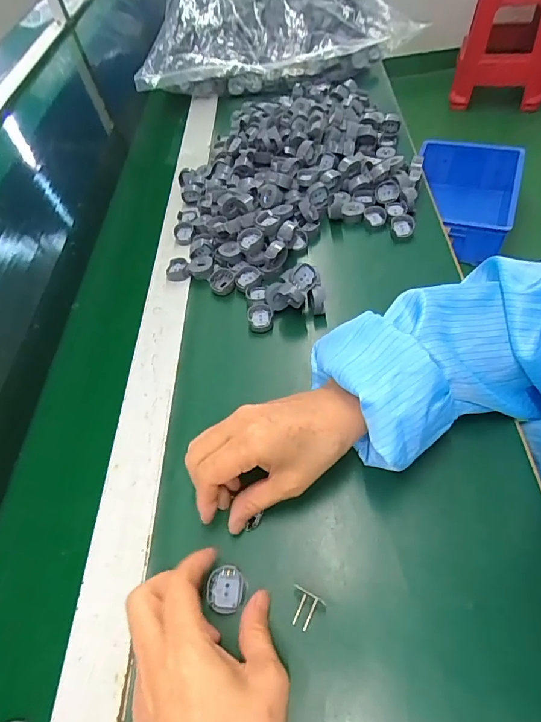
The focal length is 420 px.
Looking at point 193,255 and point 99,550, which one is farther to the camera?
point 193,255

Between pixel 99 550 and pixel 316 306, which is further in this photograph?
pixel 316 306

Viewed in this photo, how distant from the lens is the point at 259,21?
0.703 metres

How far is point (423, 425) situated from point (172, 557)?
20.7 centimetres

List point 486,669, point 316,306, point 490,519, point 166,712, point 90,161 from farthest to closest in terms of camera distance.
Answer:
1. point 90,161
2. point 316,306
3. point 490,519
4. point 486,669
5. point 166,712

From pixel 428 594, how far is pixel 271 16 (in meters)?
0.865

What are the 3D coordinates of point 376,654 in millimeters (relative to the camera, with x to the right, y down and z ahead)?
(68, 190, 272)

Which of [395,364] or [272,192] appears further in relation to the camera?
[272,192]

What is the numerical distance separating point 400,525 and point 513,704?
0.384ft

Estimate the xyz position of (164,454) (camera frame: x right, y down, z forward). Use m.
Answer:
(-0.092, 0.081, 0.365)

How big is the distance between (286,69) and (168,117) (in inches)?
9.05

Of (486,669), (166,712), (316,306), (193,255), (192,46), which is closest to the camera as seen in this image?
(166,712)

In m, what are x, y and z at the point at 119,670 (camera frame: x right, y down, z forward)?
(-0.099, 0.204, 0.277)

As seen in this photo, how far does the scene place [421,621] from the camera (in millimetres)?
284

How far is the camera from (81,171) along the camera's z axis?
1.581m

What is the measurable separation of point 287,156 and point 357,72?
0.951 feet

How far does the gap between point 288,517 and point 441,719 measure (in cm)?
14.9

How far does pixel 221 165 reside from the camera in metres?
0.575

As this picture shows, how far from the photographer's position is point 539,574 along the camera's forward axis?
0.299 m

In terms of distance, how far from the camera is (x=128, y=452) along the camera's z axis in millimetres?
372

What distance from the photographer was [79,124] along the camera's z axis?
1.407 meters

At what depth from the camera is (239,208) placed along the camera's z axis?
50.6cm

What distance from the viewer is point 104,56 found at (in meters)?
1.429
